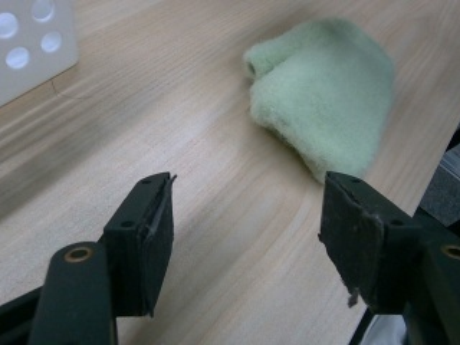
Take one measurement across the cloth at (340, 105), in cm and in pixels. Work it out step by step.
Real size ≈ 7.7 cm
Edge pixels: (270, 39), (379, 142)
Size in pixels = √((379 − 270)² + (142 − 39)²) = 150 px
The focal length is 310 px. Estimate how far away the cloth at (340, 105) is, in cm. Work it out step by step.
Depth = focal length × real size / size in pixels = 310 × 7.7 / 150 = 15.9 cm
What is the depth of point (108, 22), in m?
0.17
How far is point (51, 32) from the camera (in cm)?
12.5
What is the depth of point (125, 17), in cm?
17.7
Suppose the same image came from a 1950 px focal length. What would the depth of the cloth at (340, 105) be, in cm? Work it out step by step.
Depth = focal length × real size / size in pixels = 1950 × 7.7 / 150 = 100.1 cm
